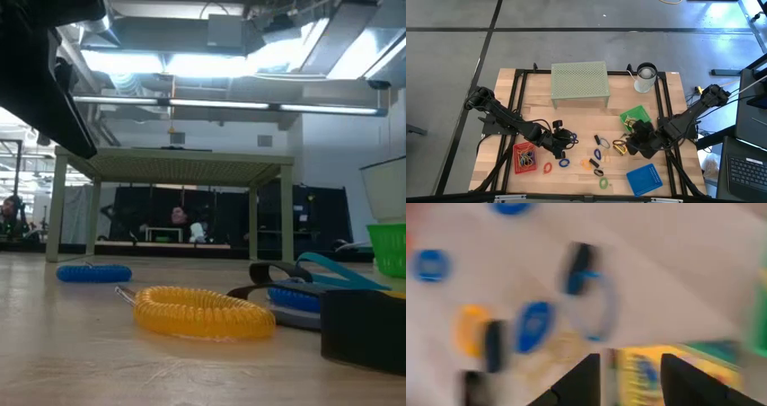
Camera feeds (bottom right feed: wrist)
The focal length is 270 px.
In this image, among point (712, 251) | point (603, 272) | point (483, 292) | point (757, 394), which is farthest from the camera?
point (483, 292)

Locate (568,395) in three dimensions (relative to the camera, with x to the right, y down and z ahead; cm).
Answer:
(-0.5, 2.3, 6.9)

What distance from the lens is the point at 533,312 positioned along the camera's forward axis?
0.30m

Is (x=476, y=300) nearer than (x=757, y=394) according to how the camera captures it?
No

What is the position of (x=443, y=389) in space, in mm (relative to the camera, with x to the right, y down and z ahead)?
(-169, 101, 332)

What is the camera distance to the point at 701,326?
0.24 m

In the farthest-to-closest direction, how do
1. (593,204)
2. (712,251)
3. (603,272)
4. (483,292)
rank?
(483,292), (593,204), (603,272), (712,251)

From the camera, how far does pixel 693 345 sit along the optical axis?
237 mm

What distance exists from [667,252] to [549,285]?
13.3 centimetres

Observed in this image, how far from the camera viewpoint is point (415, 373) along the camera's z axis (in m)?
0.35

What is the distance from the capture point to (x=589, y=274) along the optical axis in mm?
289

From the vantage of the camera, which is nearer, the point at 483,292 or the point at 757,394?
the point at 757,394

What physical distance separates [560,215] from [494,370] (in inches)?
7.54

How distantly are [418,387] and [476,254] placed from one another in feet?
0.59

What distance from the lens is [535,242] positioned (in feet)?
1.10

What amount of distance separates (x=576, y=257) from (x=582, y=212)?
0.212ft

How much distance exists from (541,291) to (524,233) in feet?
0.27

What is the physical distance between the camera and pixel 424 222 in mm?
419

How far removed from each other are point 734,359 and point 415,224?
45.7 cm

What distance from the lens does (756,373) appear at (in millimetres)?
214

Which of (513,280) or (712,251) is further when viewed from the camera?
(513,280)

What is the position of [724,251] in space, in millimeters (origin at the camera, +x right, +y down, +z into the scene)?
(131, -50, 250)

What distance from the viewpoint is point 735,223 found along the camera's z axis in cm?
25.3
